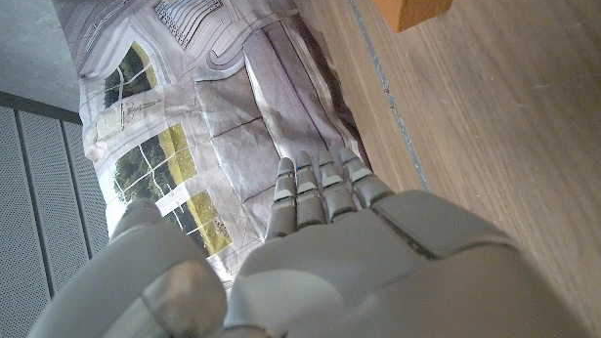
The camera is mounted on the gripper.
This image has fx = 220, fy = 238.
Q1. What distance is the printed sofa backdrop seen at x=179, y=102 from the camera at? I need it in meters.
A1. From where the picture was taken, the printed sofa backdrop seen at x=179, y=102 is about 0.615m away.

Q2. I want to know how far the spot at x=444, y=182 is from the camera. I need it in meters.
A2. Seen from the camera, the spot at x=444, y=182 lies at a depth of 0.249m.

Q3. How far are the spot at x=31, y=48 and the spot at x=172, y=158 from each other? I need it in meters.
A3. Taking depth into account, the spot at x=31, y=48 and the spot at x=172, y=158 are 1.017m apart.

